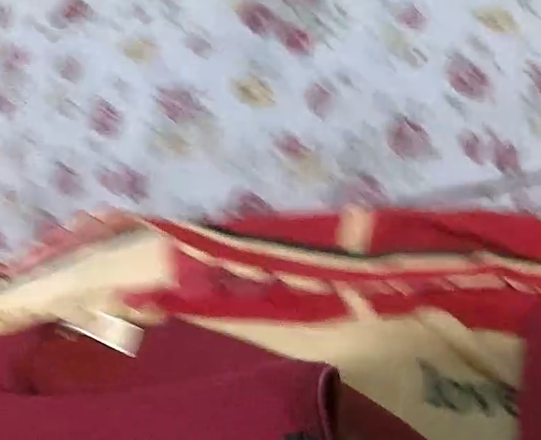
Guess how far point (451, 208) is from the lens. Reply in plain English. About 10.4 inches.
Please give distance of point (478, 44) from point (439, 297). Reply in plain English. My estimate is 6.9 inches.
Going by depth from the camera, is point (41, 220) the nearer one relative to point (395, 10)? No.
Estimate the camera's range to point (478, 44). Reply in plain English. 9.9 inches, roughly.
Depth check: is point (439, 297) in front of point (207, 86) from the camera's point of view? Yes.
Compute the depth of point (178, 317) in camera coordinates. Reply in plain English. Somewhere near 10.4 inches.
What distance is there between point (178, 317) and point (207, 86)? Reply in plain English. approx 6.1 inches
